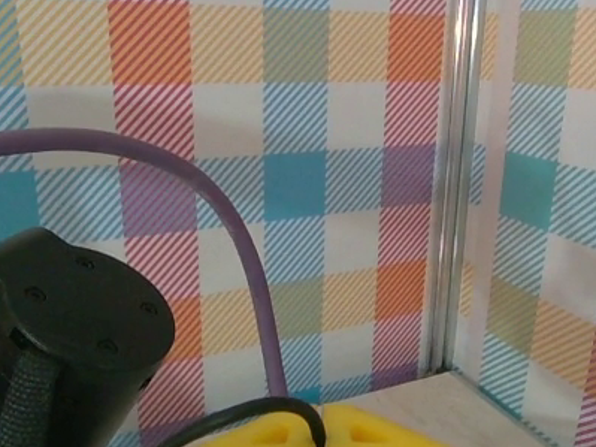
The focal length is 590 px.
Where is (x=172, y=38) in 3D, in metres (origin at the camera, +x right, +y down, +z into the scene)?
(-0.138, -0.204, 0.645)

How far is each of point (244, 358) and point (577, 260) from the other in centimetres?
43.9

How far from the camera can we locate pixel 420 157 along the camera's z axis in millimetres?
826

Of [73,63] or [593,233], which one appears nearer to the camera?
[73,63]

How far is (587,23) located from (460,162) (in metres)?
0.255

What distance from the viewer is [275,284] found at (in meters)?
0.785

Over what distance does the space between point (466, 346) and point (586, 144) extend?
366 millimetres

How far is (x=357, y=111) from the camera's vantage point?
2.506 ft

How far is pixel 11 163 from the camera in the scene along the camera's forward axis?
613mm

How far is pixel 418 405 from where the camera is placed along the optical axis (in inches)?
31.37

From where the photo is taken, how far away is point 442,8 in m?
0.774

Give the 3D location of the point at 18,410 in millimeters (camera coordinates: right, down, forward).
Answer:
(-78, 52, 165)

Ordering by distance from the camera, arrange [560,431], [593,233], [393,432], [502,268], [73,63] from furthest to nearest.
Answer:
[502,268], [560,431], [593,233], [73,63], [393,432]

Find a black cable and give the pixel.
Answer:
[220,420]

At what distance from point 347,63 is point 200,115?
7.86 inches

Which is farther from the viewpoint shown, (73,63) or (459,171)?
(459,171)

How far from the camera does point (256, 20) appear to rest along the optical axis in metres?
0.677

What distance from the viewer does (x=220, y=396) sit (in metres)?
0.798
